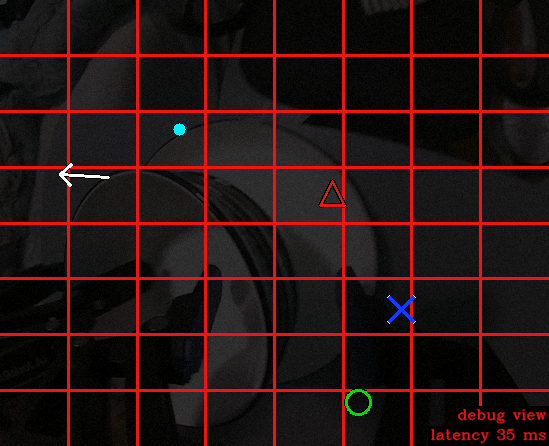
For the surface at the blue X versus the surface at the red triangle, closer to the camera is the surface at the red triangle.
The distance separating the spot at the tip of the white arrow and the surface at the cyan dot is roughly 0.22 m.
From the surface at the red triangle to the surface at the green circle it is 0.18 m.
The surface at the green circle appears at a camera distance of 0.19 m.
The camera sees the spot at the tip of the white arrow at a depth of 0.28 m.
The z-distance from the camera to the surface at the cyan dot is 0.22 m.
